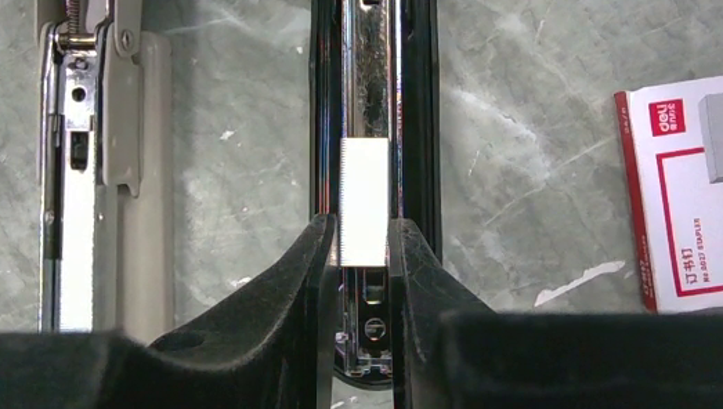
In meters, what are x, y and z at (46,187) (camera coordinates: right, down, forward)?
(-0.087, -0.005, 0.170)

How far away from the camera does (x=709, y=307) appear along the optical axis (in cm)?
17.3

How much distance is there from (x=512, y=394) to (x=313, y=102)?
159mm

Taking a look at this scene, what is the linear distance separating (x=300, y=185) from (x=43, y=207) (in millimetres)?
72

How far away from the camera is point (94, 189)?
0.171 meters

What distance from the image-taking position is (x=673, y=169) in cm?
17.1

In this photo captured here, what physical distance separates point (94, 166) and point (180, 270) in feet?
0.150

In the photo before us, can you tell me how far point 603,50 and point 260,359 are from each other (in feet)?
0.520

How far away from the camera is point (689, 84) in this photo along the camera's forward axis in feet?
0.549

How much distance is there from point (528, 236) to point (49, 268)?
141 millimetres

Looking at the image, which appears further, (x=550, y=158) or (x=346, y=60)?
(x=550, y=158)

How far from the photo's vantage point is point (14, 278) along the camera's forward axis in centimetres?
20.4

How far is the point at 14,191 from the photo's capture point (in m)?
0.201

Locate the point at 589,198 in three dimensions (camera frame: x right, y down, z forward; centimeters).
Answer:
(7.2, -0.2, 18.5)

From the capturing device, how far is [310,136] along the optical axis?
188 mm

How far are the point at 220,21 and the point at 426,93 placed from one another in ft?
0.233

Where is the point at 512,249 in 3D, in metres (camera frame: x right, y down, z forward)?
(0.048, 0.014, 0.188)

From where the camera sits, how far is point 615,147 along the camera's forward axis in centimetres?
18.3

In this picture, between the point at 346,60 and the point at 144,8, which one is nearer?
the point at 346,60

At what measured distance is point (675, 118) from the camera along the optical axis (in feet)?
0.556
